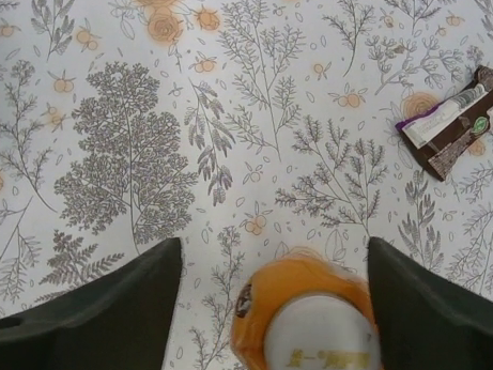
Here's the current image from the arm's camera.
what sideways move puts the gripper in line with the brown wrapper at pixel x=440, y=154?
right 5.4 inches
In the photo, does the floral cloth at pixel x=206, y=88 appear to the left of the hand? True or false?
true
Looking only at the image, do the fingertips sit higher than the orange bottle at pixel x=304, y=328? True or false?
true
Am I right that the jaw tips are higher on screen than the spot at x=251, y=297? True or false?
true
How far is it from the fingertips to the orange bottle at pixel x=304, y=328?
1.4 inches
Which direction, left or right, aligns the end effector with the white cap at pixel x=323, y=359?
right
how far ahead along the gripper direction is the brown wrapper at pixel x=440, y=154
6.7 inches
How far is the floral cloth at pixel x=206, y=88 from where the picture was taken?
14.1 inches
